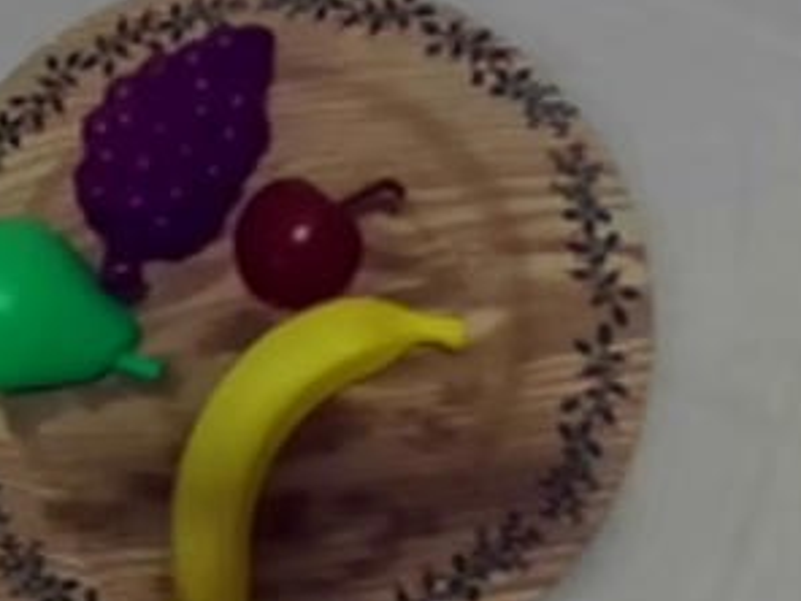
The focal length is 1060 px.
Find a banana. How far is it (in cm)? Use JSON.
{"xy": [334, 345], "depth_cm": 37.0}
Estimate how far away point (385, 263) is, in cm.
40.3
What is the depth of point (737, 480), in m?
0.378
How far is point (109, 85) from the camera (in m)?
0.382
